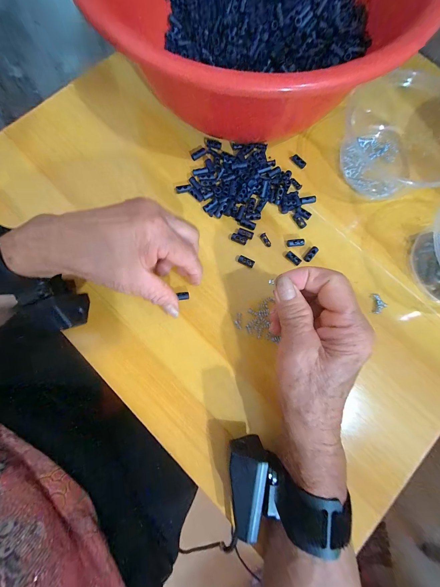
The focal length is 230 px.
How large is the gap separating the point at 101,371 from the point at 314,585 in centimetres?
23.5

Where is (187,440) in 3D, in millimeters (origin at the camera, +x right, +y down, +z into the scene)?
(-31, 142, 226)

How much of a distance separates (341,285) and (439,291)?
0.587ft

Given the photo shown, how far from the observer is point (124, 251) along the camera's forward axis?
0.176 metres

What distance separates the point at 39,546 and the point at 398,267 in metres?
0.412

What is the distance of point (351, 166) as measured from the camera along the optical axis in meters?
0.284

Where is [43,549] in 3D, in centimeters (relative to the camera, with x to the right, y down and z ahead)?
(-12.8, 18.6, 17.0)

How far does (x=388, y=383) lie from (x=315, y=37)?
0.399m

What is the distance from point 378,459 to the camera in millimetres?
235

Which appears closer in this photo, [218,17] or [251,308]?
[251,308]

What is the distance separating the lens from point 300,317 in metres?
0.170

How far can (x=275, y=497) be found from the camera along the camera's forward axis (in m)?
0.184

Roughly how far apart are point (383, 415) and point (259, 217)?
0.251m

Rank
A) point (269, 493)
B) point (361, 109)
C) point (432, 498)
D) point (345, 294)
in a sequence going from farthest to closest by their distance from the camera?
point (432, 498), point (361, 109), point (269, 493), point (345, 294)

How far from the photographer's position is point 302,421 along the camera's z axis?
0.162 m

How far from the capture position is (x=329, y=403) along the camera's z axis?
0.157 m

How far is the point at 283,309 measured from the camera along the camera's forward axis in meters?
0.178

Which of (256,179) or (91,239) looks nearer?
(91,239)

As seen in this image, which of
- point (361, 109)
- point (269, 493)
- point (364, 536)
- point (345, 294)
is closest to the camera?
point (345, 294)

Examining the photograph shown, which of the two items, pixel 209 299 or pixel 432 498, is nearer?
pixel 209 299

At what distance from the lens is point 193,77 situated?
0.560 ft

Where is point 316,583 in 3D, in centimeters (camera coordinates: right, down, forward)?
(6.6, 19.8, 16.0)

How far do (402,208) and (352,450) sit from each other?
0.923ft
